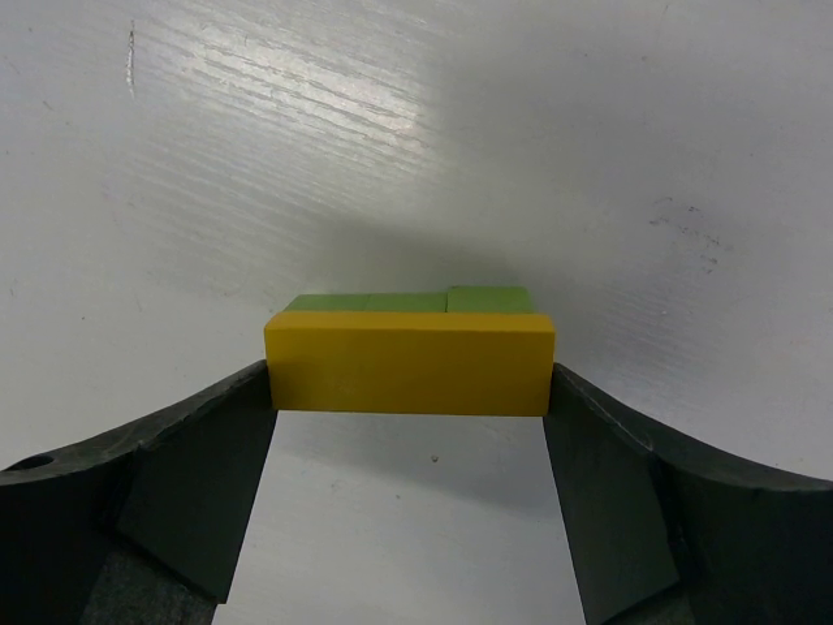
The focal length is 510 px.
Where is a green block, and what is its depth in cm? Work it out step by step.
Position in the image: (510, 300)
Endpoints: (448, 300), (530, 300)
Size in the image = 530 - 448 = 82 px
Physical size ≈ 2.4 cm
Distance from the camera = focal length · physical size / size in the image = 510 · 2.4 / 82 = 14.9 cm
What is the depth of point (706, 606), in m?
0.07
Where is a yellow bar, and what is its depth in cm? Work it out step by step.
Position in the image: (418, 363)
Endpoints: (266, 360), (551, 365)
Size in the image = √((551 - 266)² + (365 - 360)²) = 285 px
Physical size ≈ 7.4 cm
Distance from the camera = focal length · physical size / size in the image = 510 · 7.4 / 285 = 13.2 cm
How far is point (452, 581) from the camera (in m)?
0.21
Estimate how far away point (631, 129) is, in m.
0.14
